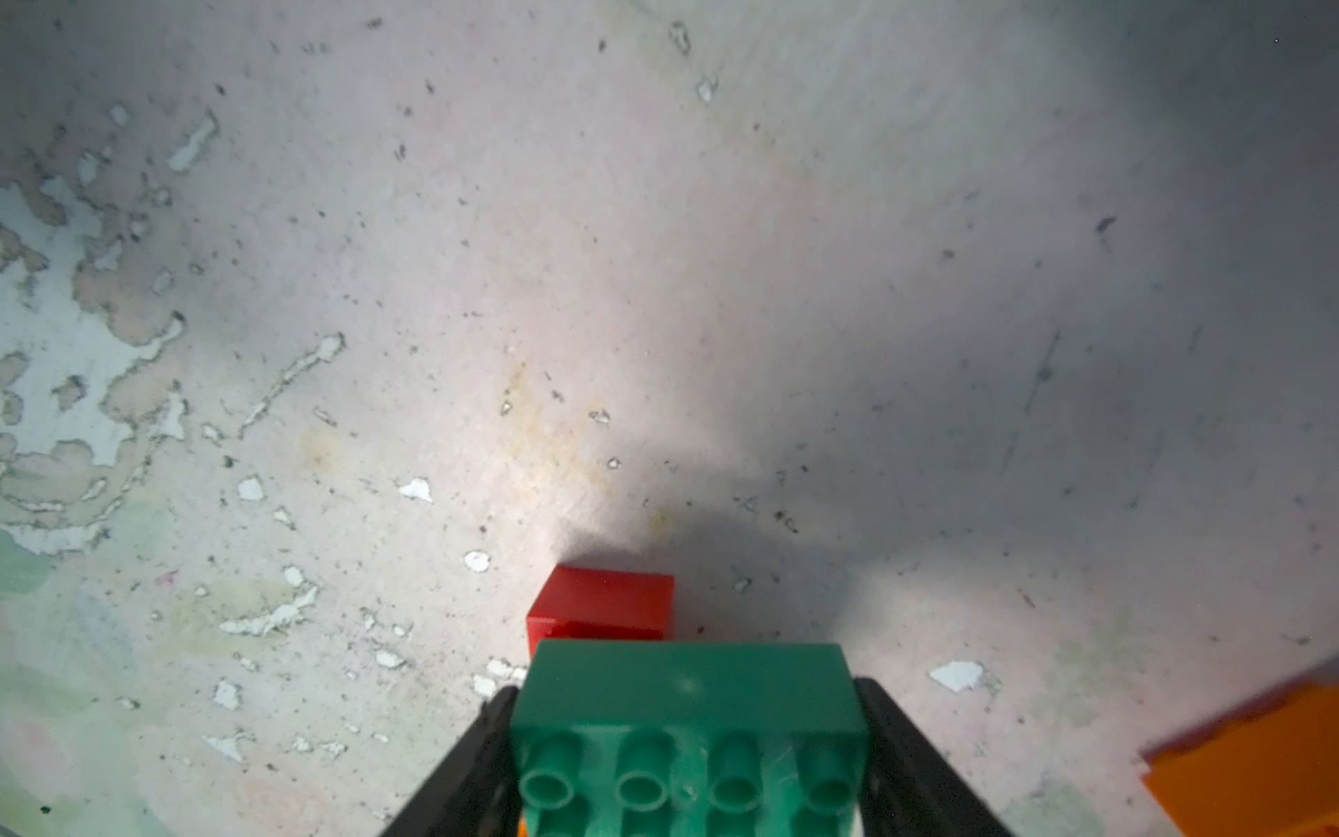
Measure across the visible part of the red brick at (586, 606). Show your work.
Real span ≈ 3.5 cm
Edge pixels: (527, 615), (673, 594)
Span in the image = √((673 - 527)² + (615 - 594)²) = 148 px
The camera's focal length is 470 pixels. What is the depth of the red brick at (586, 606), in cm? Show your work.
Distance from the camera = focal length × real span / span in the image = 470 × 3.5 / 148 = 11.1 cm
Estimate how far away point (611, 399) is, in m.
0.111
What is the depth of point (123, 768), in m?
0.172
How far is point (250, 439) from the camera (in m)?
0.126
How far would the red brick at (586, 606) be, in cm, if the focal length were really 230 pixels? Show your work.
Distance from the camera = focal length × real span / span in the image = 230 × 3.5 / 148 = 5.4 cm
